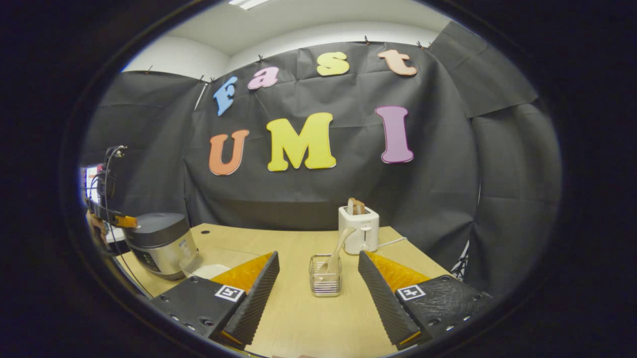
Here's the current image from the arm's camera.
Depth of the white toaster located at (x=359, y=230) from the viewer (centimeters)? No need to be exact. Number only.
52

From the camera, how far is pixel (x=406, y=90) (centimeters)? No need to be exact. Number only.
65

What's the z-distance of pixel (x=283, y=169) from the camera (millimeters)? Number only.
830

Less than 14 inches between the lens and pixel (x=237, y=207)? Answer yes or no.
No.

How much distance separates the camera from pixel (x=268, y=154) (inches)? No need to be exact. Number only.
34

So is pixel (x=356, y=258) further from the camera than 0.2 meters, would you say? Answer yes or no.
Yes.

